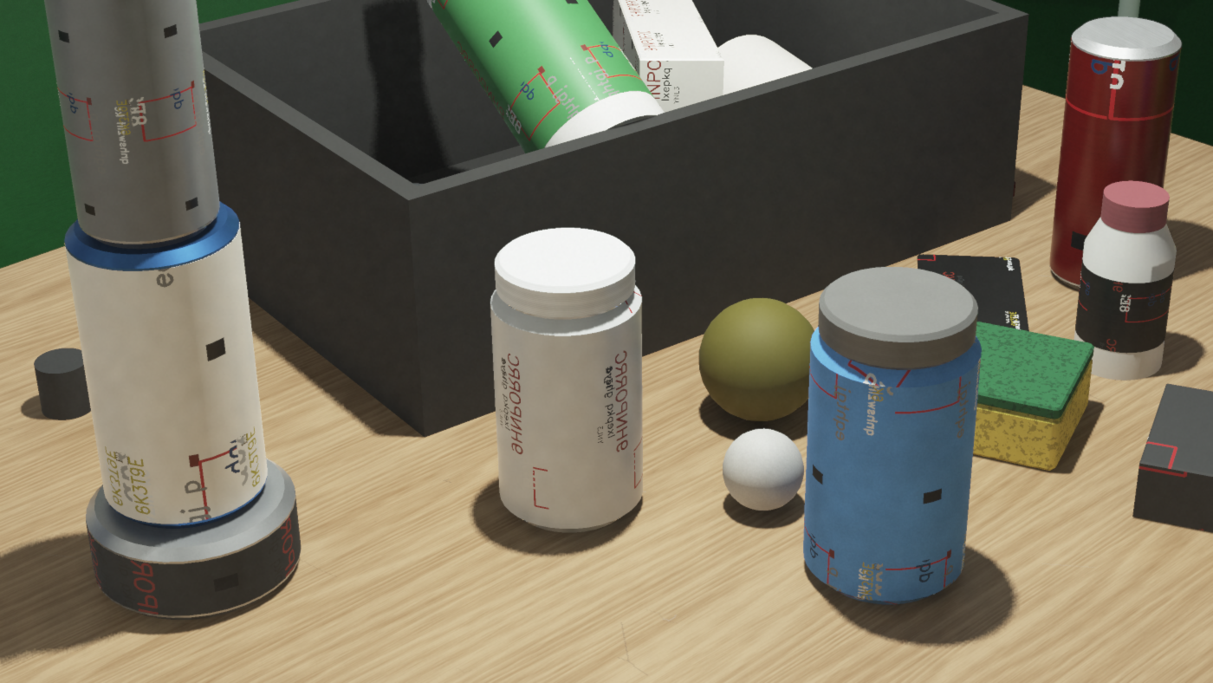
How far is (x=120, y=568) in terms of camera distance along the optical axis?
81.4 cm

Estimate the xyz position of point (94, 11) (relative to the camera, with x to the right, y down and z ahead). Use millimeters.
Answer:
(-178, -115, 715)

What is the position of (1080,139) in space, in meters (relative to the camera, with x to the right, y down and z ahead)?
(0.237, -0.101, 1.024)

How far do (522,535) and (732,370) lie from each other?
0.125 m

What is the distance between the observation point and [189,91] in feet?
2.442

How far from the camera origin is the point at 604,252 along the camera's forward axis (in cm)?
84.1

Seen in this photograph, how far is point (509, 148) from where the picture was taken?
1228 millimetres

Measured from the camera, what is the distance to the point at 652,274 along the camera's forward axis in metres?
0.990

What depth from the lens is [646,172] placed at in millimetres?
962

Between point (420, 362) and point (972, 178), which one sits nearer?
point (420, 362)

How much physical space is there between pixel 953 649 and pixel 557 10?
0.368 metres

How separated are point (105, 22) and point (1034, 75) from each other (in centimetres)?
284.1

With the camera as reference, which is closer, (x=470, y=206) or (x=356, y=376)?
(x=470, y=206)

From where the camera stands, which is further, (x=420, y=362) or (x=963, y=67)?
(x=963, y=67)

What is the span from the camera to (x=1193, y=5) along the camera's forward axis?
12.084 ft

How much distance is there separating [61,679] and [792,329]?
0.350 m

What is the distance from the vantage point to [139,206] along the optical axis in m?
0.751
